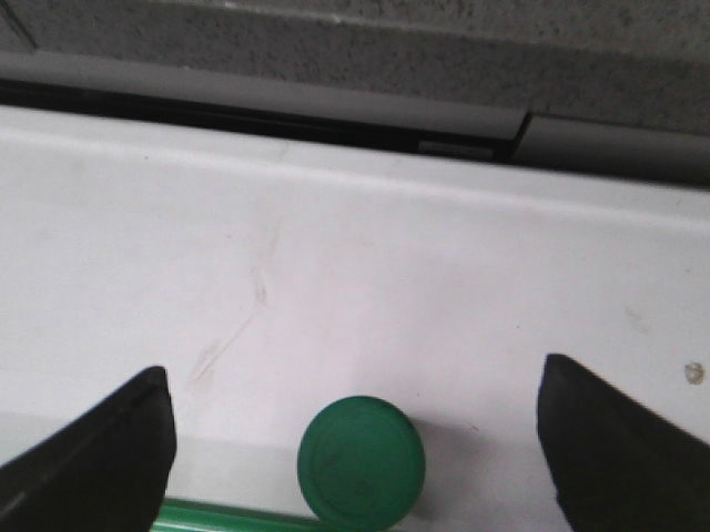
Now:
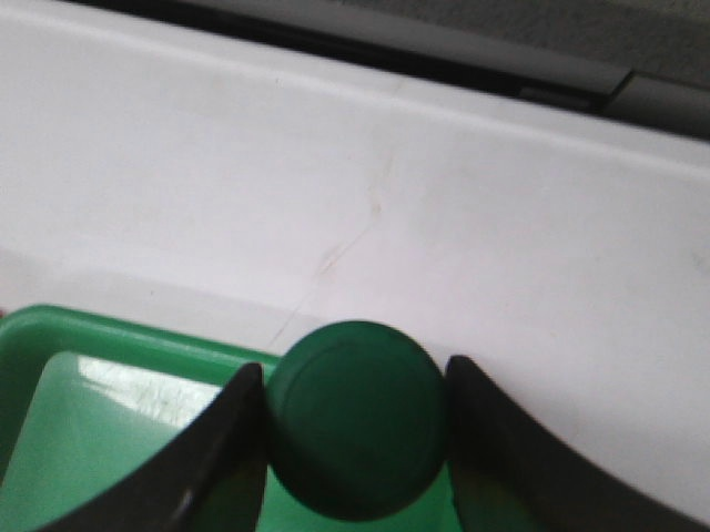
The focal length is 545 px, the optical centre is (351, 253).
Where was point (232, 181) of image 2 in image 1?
[92, 277]
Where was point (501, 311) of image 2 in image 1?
[413, 403]
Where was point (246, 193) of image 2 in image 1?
[109, 289]
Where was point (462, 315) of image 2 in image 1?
hidden
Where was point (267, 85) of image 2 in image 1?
[135, 165]
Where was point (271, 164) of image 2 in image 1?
[138, 253]
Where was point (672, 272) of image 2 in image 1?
[608, 335]
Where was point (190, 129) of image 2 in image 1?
[45, 221]
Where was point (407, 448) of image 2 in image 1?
moved
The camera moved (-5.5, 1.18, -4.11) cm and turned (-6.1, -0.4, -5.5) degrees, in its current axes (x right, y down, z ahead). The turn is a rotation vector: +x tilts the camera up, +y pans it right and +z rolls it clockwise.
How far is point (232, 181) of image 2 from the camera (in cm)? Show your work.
Match in image 1: (92, 277)
Lens distortion: small
Corrected for the turn = (92, 277) rotated by (6.1, 0.4, 5.5) degrees = (97, 194)
Shift in x = 97 - 232 = -135 px
Pixels from centre = 97 - 351 = -254 px
Depth = (focal length * move right - pixels from centre * move ahead) / shift = (545 * (-5.5) - (-254) * (-4.11)) / (-135) = (-2997.5 - 1043.94) / (-135) = -4041.44 / (-135) = 29.9 cm
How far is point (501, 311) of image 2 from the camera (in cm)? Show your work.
Match in image 1: (413, 403)
Lens distortion: small
Corrected for the turn = (413, 403) rotated by (6.1, 0.4, 5.5) degrees = (404, 348)
Shift in x = 404 - 501 = -97 px
Pixels from centre = 404 - 351 = 53 px
Depth = (focal length * move right - pixels from centre * move ahead) / shift = (545 * (-5.5) - 53 * (-4.11)) / (-97) = (-2997.5 - (-217.83)) / (-97) = -2779.67 / (-97) = 28.7 cm
